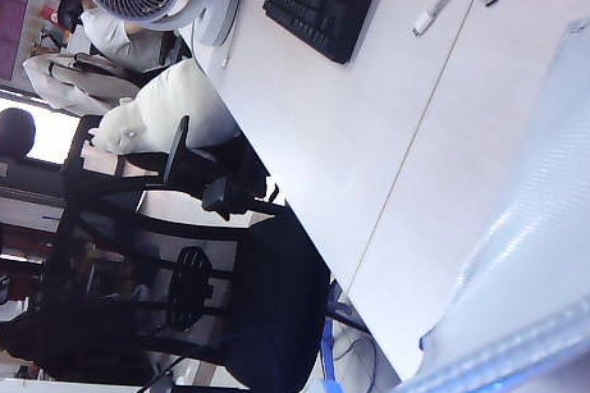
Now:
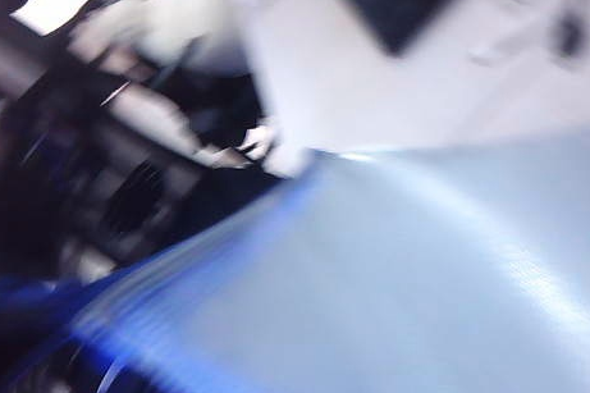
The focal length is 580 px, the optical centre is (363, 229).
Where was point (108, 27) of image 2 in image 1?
[109, 137]
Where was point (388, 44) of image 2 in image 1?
[339, 52]
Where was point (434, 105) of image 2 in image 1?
[397, 91]
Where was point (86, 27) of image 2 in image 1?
[92, 143]
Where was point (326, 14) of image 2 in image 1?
[280, 47]
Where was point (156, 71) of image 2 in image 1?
[164, 159]
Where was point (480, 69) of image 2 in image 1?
[425, 40]
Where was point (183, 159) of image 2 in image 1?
[221, 229]
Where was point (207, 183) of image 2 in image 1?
[248, 243]
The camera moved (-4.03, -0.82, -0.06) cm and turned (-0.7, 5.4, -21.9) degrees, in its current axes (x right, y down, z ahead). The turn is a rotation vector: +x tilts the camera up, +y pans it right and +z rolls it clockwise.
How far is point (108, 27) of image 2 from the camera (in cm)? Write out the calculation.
Same point in image 1: (109, 137)
Lens distortion: small
With the camera's turn undone = (109, 137) rotated by (0.7, -5.4, 21.9) degrees = (99, 23)
Shift in x = 99 − 108 = -9 px, too small to triangulate
Depth ≈ 197.5 cm
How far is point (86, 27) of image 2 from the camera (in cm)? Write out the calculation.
Same point in image 1: (92, 143)
Lens distortion: small
With the camera's turn undone = (92, 143) rotated by (0.7, -5.4, 21.9) degrees = (79, 21)
Shift in x = 79 − 86 = -7 px, too small to triangulate
Depth ≈ 202.0 cm
